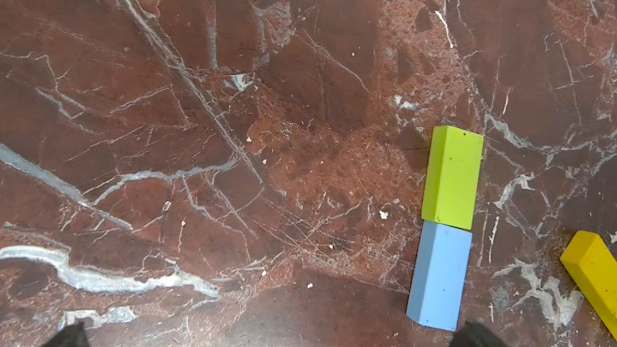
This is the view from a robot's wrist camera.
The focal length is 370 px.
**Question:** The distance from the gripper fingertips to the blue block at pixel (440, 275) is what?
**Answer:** approximately 7.0 inches

